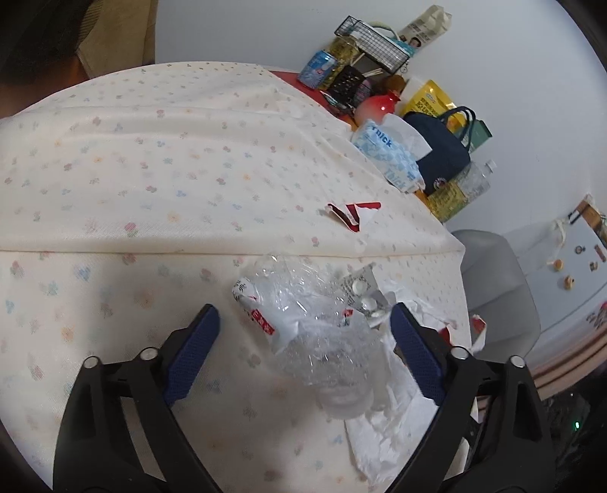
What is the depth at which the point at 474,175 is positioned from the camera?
456mm

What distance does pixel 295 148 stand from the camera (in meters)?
0.256

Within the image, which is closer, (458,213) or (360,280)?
(360,280)

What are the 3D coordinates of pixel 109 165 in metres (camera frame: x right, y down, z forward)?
(-0.133, -0.054, 0.112)

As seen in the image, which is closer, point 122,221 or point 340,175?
point 122,221

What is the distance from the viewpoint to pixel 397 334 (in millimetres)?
102

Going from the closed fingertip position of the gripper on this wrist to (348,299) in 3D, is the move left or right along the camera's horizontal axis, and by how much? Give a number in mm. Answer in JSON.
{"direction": "right", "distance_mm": 30}

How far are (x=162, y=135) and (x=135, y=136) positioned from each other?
0.024 metres

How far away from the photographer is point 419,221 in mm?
372

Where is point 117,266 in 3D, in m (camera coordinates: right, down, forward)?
(-0.098, 0.012, 0.093)

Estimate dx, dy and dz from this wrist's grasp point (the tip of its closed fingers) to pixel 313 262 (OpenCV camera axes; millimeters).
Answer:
(8, -19, 51)

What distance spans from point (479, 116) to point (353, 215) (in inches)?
35.91

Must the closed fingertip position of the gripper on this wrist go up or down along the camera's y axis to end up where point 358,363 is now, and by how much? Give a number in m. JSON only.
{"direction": "down", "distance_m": 0.031}

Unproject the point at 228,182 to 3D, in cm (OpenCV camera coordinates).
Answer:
(-5.8, -4.8, 17.3)

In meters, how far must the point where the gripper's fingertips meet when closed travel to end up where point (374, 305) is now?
0.051

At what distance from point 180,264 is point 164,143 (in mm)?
107

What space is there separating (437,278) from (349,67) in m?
0.677

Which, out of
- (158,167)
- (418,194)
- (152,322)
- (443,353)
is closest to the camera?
(443,353)

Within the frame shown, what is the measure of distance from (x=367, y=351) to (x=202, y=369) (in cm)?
8.9

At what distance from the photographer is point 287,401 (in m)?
0.111

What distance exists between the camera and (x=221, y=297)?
124 millimetres

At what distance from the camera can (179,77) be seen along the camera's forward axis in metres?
0.214

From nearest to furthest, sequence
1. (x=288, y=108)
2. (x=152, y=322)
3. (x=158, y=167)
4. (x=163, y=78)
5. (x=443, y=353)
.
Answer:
(x=443, y=353)
(x=152, y=322)
(x=158, y=167)
(x=163, y=78)
(x=288, y=108)

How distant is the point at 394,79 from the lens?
0.642 m

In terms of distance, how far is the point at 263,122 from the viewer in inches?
8.59

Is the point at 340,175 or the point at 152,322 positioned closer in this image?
the point at 152,322

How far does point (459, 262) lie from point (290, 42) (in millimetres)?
994
